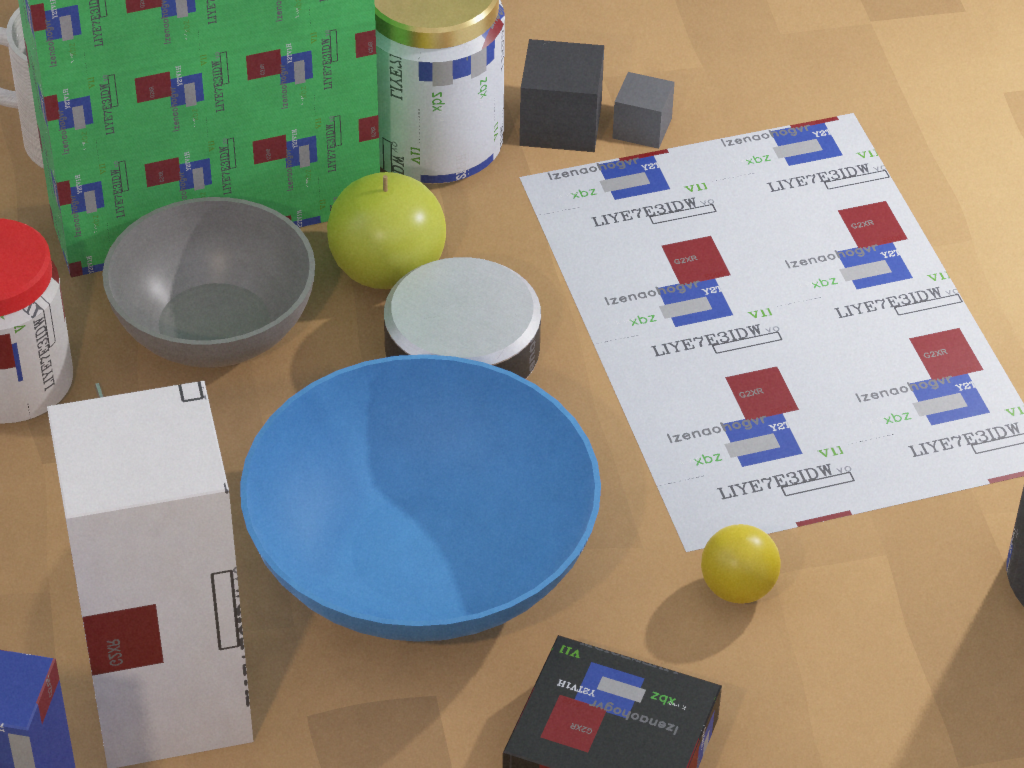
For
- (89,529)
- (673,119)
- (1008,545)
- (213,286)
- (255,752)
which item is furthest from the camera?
(673,119)

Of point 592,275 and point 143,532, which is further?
point 592,275

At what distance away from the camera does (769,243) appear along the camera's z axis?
153.3 centimetres

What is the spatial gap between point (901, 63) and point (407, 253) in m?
0.369

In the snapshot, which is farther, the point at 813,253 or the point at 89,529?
the point at 813,253

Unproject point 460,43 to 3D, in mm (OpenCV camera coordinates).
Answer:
(-29, -189, 1490)

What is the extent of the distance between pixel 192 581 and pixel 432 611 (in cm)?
18.1

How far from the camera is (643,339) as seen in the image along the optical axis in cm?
147.9

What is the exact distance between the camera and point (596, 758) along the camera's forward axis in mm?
1251

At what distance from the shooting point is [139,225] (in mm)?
1472

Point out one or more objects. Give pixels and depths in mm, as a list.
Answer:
- block (643, 110): 1571 mm

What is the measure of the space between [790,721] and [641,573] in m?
0.115

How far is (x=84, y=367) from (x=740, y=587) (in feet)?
1.268

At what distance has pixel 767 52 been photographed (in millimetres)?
1651

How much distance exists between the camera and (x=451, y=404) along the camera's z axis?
140.1 cm

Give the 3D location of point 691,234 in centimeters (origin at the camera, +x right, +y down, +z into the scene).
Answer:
(10.3, -8.6, 153.7)

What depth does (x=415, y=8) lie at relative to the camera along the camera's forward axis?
1491 millimetres

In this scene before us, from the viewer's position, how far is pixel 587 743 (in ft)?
4.123
